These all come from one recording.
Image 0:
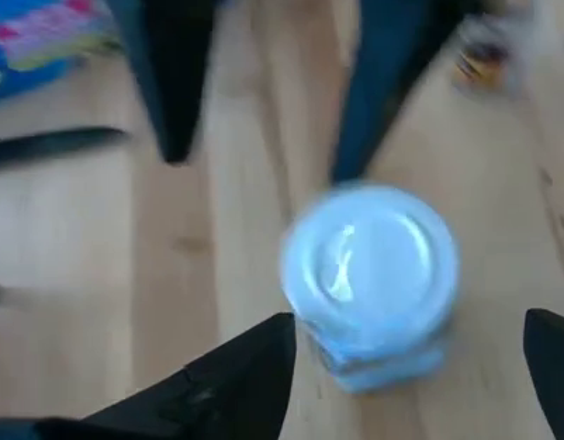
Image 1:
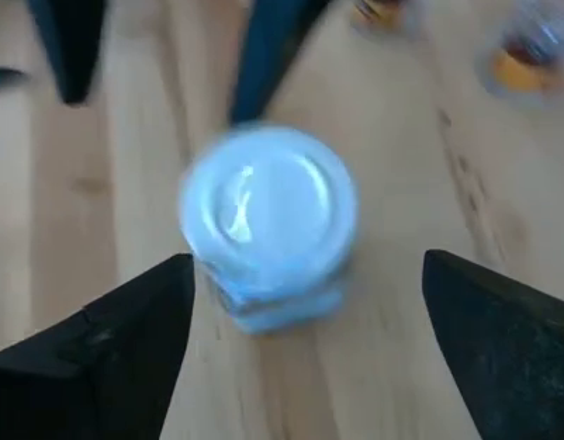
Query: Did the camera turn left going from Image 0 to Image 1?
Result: no
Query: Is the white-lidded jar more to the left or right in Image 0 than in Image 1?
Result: right
